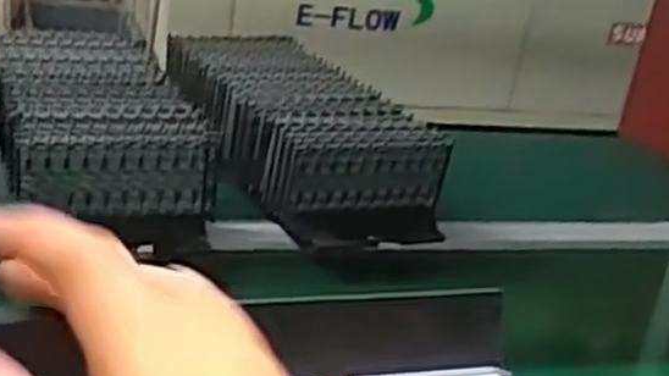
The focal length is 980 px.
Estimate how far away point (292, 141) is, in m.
1.003
